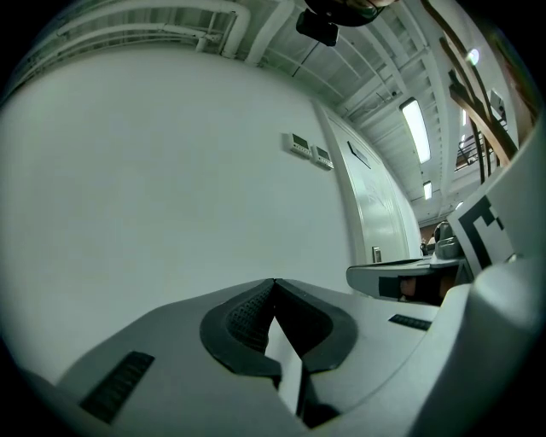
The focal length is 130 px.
1. How far back from the lens is pixel 212,302 (mm)?
63mm
2. depth of pixel 173,270
(in mm)
165mm
3. Straight-line distance, pixel 212,302 to pixel 378,219 (mm)?
877mm
4. Would you say pixel 206,197 lies more than 130mm from where the camera is? Return a boolean.
True
5. How far back from the lens is pixel 330,271 (mm)?
320mm
6. What's the depth to pixel 264,170 (mm)?
311mm
7. Not the pixel distance, the real one: how far is pixel 368,129 from pixel 206,197 (mm)?
2308mm
8. Say whether pixel 368,129 is located less than 800mm from the camera that shot this. Return a boolean.
False
